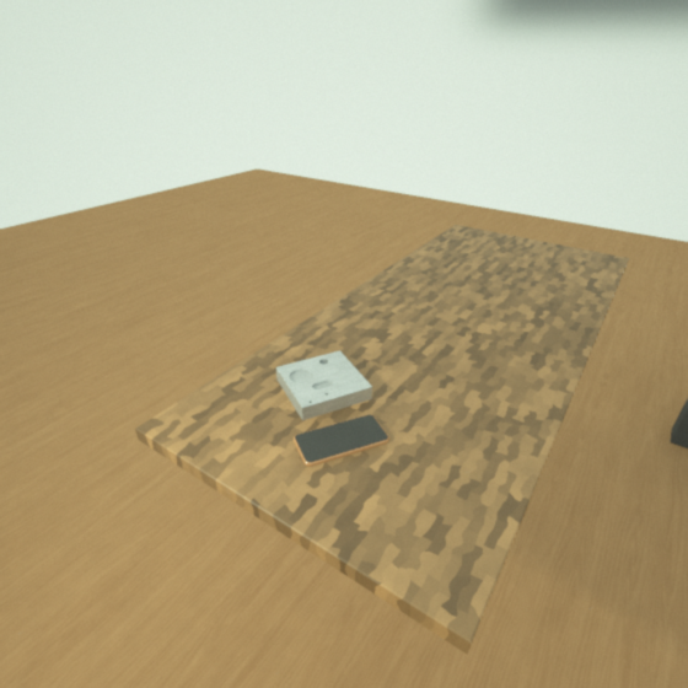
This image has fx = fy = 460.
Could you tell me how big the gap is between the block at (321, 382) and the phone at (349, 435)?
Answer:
36 mm
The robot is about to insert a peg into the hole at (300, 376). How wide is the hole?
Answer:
45 mm
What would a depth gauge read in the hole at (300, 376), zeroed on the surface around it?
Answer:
6 mm
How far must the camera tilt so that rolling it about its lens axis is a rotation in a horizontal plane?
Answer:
58°
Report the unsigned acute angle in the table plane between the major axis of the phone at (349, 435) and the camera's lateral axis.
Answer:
23°
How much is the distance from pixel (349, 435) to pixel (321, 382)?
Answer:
135 mm
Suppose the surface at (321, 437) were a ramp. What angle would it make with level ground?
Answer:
0°
